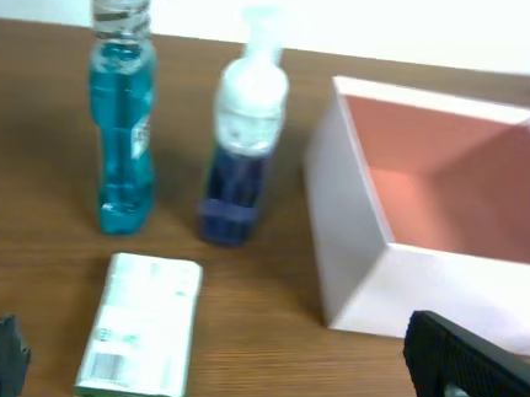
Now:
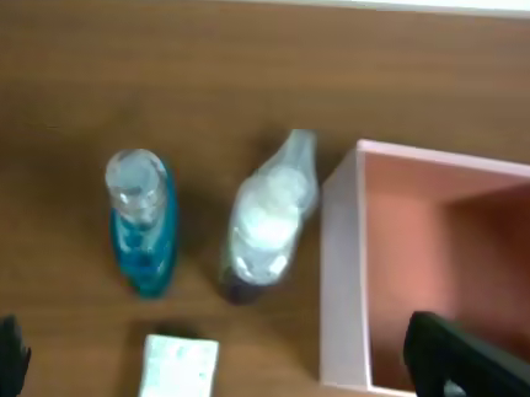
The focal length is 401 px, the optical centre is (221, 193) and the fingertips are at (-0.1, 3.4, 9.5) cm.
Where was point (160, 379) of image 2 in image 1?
[127, 293]
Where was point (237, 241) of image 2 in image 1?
[223, 113]
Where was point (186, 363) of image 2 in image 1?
[160, 279]
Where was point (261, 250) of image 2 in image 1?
[249, 115]
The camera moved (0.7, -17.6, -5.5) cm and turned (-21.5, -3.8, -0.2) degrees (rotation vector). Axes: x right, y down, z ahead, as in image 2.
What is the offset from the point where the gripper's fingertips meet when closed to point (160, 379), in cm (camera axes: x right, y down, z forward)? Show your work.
Same point in image 1: (127, 293)
Lens distortion: small
With the camera's turn undone = (127, 293) rotated by (21.5, 3.8, 0.2) degrees = (157, 140)
Shift in y = 140 - 379 = -239 px
Pixels from centre = 140 - 193 = -53 px
Depth = (focal length × move down - pixels from centre × move ahead) / shift = (401 × (-17.6) - (-53) × (-5.5)) / (-239) = (-7057.6 - 291.5) / (-239) = -7349.1 / (-239) = 30.7 cm
Right of the camera = (x - centre x) × depth / focal length = (160 - 221) × 30.7 / 401 = -4.7 cm
Down from the camera = (y - centre y) × depth / focal length = (379 - 193) × 30.7 / 401 = 14.2 cm
From the fingertips = (right, down, depth) - fingertips = (-4.7, 14.2, 30.7) - (-0.1, 3.4, 9.5) = (-4.6, 10.8, 21.2) cm
Between the fingers? no
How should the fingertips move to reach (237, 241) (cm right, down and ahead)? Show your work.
Same point in image 1: (223, 113)
Lens distortion: small
With the camera's turn undone = (223, 113) rotated by (21.5, 3.8, 0.2) degrees = (253, -66)
Shift in y = -66 - 241 = -307 px
Pixels from centre = -66 - 193 = -259 px
Depth = (focal length × move down - pixels from centre × move ahead) / shift = (401 × (-17.6) - (-259) × (-5.5)) / (-307) = (-7057.6 - 1424.5) / (-307) = -8482.1 / (-307) = 27.6 cm
Right of the camera = (x - centre x) × depth / focal length = (237 - 221) × 27.6 / 401 = 1.1 cm
Down from the camera = (y - centre y) × depth / focal length = (241 - 193) × 27.6 / 401 = 3.3 cm
From the fingertips = (right, down, depth) - fingertips = (1.1, 3.3, 27.6) - (-0.1, 3.4, 9.5) = (1.2, -0.1, 18.1) cm
Between the fingers? no
